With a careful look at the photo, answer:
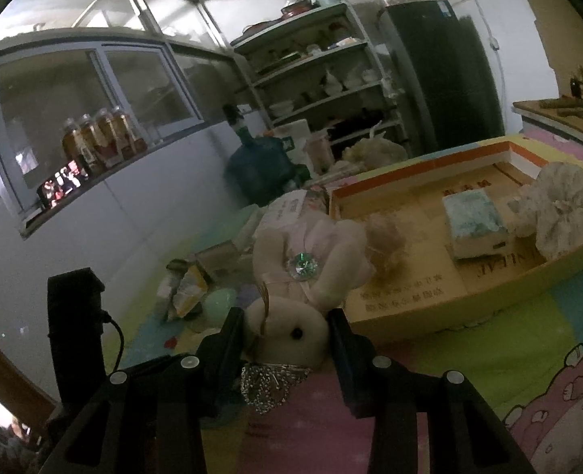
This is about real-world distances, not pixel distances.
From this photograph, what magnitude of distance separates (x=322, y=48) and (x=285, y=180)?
154.1 cm

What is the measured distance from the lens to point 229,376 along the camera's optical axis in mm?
76

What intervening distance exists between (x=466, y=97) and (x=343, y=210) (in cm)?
186.1

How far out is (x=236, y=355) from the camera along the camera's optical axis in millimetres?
88

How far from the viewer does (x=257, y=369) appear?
0.095 meters

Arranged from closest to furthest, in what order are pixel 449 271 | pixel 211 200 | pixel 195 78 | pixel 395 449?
pixel 395 449
pixel 449 271
pixel 211 200
pixel 195 78

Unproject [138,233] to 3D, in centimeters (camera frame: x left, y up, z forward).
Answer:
(38.5, 1.4, 54.0)

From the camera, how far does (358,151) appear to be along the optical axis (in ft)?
3.951

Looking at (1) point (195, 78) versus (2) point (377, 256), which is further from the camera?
(1) point (195, 78)

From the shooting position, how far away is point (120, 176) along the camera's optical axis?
52.3 centimetres

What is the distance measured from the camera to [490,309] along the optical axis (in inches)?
4.84

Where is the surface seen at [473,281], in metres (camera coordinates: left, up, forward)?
(-0.146, -0.034, 0.158)

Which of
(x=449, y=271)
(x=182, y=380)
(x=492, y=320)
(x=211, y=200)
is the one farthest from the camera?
(x=211, y=200)

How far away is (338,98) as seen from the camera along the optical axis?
1.827 m

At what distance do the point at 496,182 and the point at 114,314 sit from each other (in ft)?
2.291

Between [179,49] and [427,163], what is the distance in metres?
1.563

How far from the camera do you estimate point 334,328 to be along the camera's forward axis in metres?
0.099

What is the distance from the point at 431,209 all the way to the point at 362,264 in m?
0.194

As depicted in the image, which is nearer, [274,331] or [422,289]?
[274,331]

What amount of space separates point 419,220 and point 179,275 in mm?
314

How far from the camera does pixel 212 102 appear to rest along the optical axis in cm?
129.8

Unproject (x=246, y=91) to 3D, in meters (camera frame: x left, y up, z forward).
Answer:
(0.360, 1.194, 1.762)

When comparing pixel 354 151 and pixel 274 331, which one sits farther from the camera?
pixel 354 151
